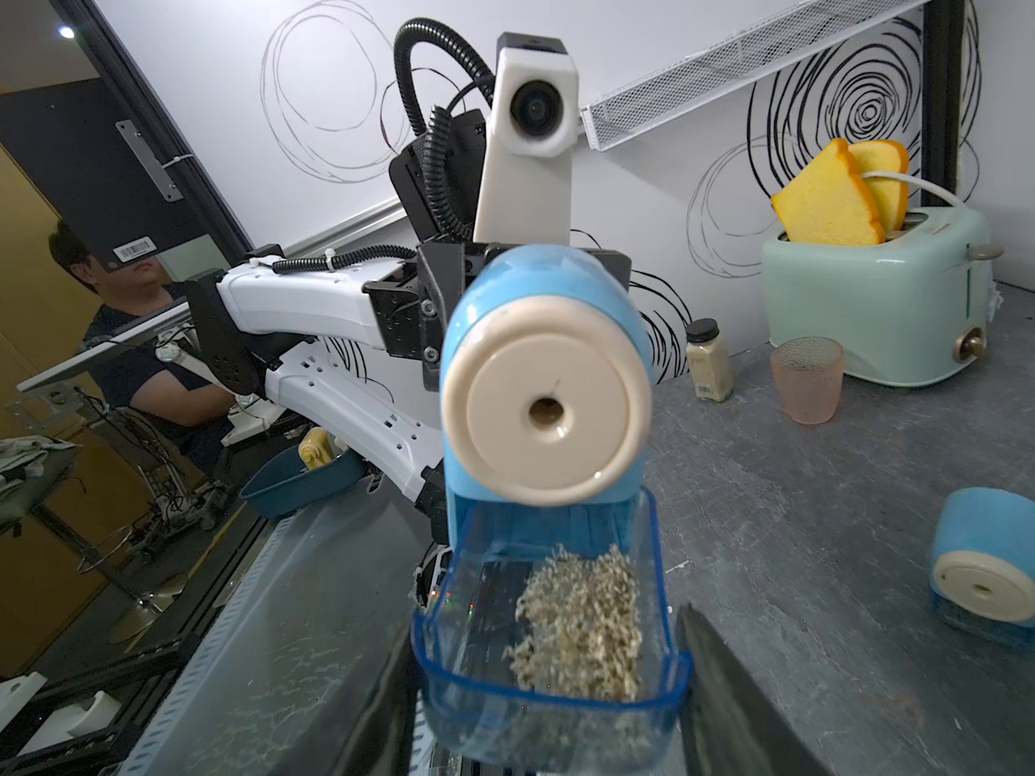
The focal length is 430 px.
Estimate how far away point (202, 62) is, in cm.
56.8
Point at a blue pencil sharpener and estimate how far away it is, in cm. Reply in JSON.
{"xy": [993, 548], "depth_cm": 27.4}
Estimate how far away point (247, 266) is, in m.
0.386
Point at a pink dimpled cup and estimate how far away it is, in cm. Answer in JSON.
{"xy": [808, 362], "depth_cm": 49.7}
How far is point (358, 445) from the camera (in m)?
0.461
